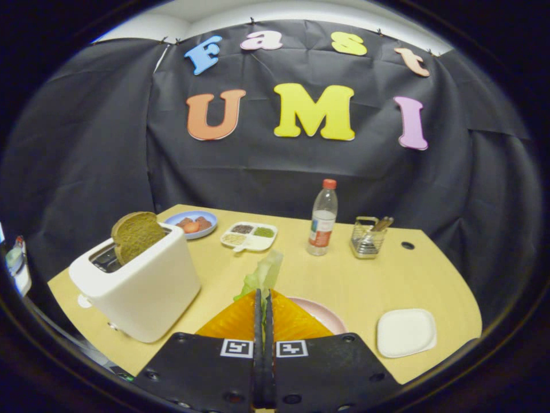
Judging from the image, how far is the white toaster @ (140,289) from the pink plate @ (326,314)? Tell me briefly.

I'd say 294 mm.

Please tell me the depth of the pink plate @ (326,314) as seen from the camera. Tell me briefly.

Depth: 258 mm.

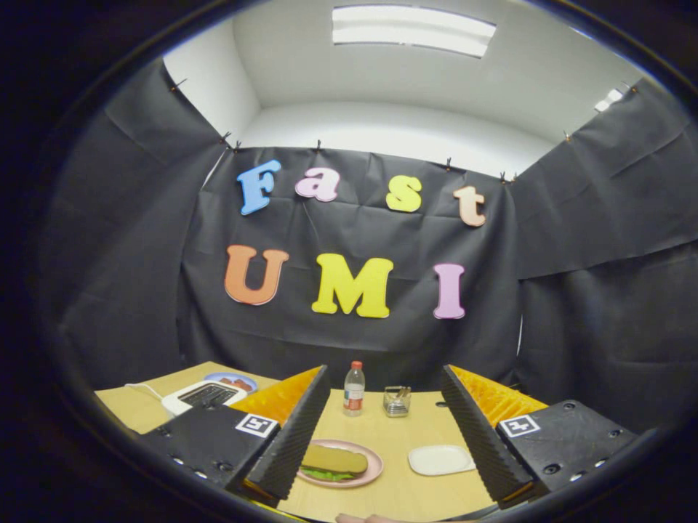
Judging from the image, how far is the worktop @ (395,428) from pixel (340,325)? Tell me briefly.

I'd say 591 mm.

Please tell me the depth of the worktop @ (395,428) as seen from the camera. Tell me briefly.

Depth: 515 mm.

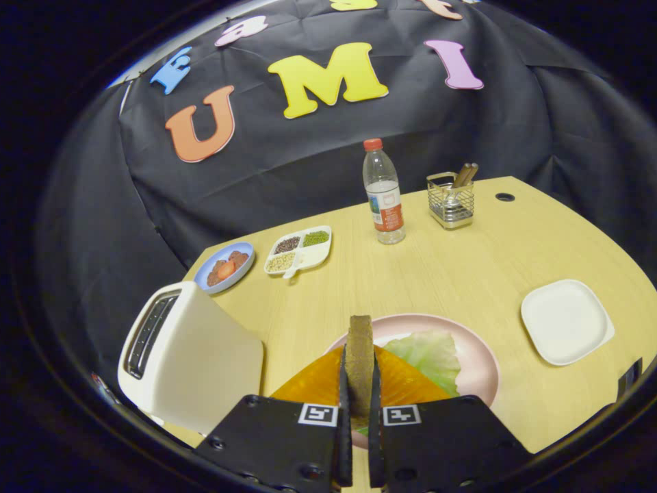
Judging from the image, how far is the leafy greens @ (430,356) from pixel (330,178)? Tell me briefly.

I'd say 678 mm.

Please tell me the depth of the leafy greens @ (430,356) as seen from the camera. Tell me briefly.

Depth: 192 mm.

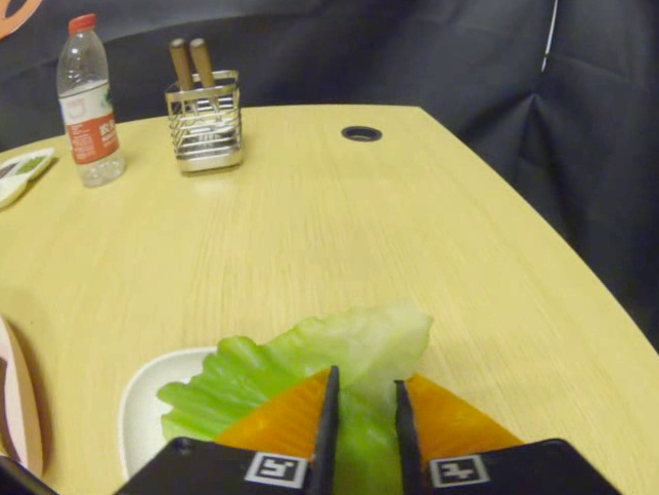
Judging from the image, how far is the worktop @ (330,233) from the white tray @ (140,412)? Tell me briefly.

I'd say 212 mm.

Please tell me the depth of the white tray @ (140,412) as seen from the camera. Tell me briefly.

Depth: 135 mm.

